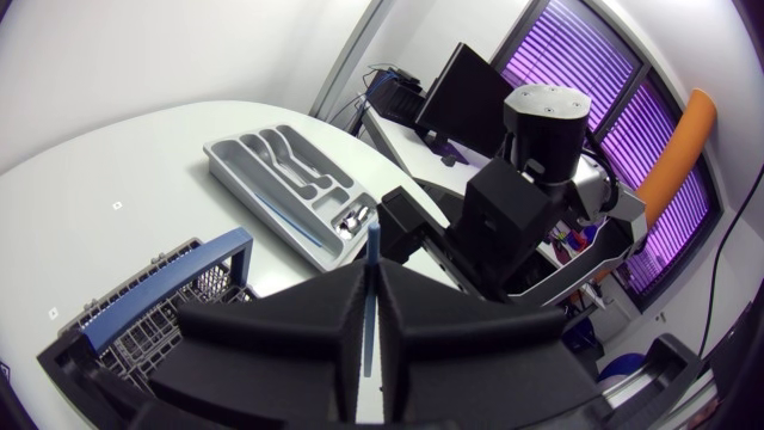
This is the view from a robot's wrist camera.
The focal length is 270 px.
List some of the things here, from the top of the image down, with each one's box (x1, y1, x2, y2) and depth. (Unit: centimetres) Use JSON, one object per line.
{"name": "black computer monitor", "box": [415, 43, 512, 164], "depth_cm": 123.8}
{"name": "white desk", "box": [363, 108, 489, 197], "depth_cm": 120.8}
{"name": "gray cutlery tray", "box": [204, 125, 377, 271], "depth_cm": 59.6}

